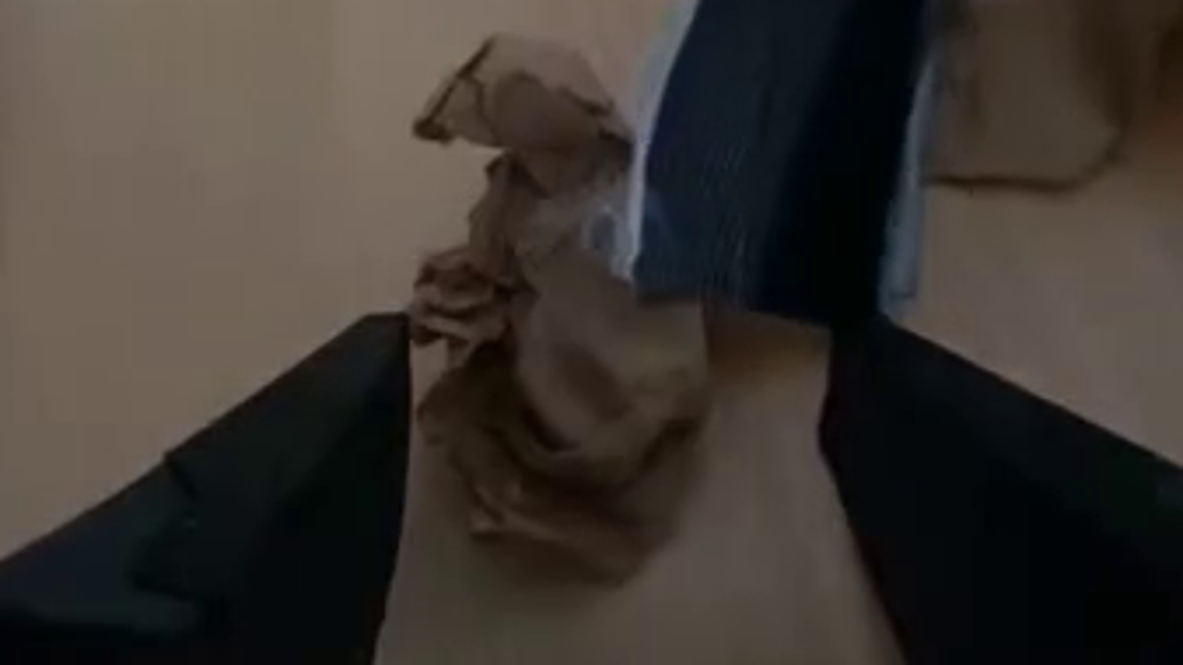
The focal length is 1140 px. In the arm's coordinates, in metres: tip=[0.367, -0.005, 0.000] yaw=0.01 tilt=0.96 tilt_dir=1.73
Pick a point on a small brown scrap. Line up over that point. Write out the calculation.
Small brown scrap: at (544, 316)
Going straight down, the gripper lands at: (636, 365)
Offset right in the image ≈ -0.007 m
Offset up in the image ≈ 0.001 m
Image right, in the arm's axes = (cos(yaw), sin(yaw)) = (cos(0.01), sin(0.01)) = (1.000, 0.010)
Image up, in the arm's axes = (-sin(yaw), cos(yaw)) = (-0.010, 1.000)
Move = offset right × image right + offset up × image up = -0.007 × (1.000, 0.010) + 0.001 × (-0.010, 1.000) = (-0.007, 0.001) m
Target = tip + move = (0.367, -0.005) + (-0.007, 0.001) = (0.360, -0.004) m
Length of the move = √((-0.007)² + 0.001²) = 0.007 m
Lined up before the move (within 0.02 m)? 0.007 < 0.02, so yes
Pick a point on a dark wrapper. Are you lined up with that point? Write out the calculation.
Dark wrapper: at (810, 103)
Going straight down, the gripper lands at: (636, 365)
Offset right in the image ≈ 0.019 m
Offset up in the image ≈ 0.019 m
Image right, in the arm's axes = (cos(yaw), sin(yaw)) = (cos(0.01), sin(0.01)) = (1.000, 0.010)
Image up, in the arm's axes = (-sin(yaw), cos(yaw)) = (-0.010, 1.000)
Move = offset right × image right + offset up × image up = 0.019 × (1.000, 0.010) + 0.019 × (-0.010, 1.000) = (0.019, 0.019) m
Target = tip + move = (0.367, -0.005) + (0.019, 0.019) = (0.386, 0.014) m
Length of the move = √(0.019² + 0.019²) = 0.027 m
Lined up (within 0.02 m)? 0.027 ≥ 0.02, so no
